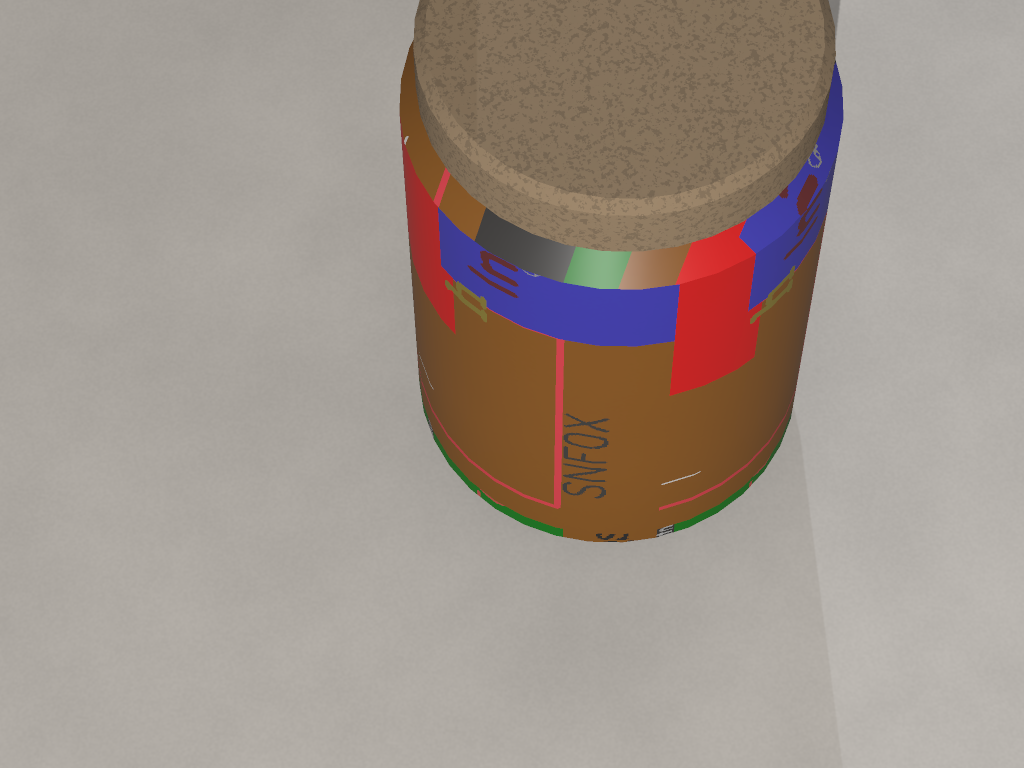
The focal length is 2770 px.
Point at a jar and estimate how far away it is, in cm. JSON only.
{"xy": [615, 246], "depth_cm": 45.2}
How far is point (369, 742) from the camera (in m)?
0.53
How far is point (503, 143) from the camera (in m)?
0.45
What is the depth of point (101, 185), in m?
0.59
